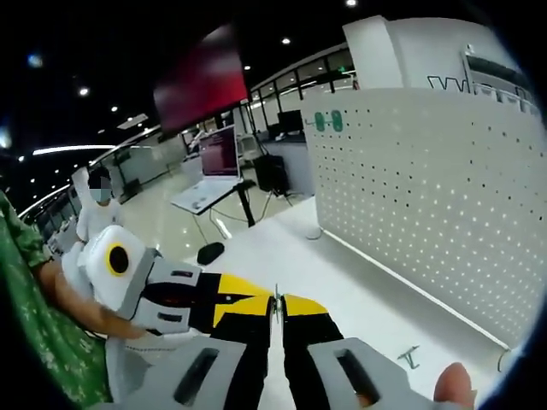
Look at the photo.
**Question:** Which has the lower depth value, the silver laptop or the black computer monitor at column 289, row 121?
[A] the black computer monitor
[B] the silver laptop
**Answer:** [B] the silver laptop

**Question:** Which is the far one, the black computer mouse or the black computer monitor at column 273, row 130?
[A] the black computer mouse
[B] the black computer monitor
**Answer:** [B] the black computer monitor

